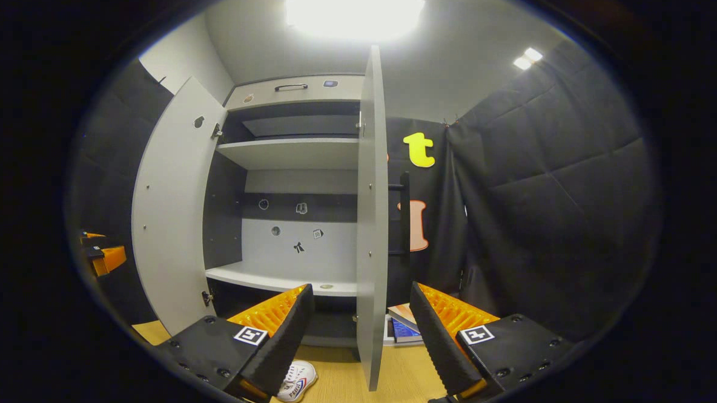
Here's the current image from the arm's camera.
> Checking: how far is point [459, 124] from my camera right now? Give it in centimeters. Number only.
102.9
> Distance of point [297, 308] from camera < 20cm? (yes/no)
yes
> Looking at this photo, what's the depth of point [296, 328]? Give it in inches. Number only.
3.6
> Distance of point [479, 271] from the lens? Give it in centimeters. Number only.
82.1
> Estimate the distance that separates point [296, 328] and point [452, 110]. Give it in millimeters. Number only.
1594
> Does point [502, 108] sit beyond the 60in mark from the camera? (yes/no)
no
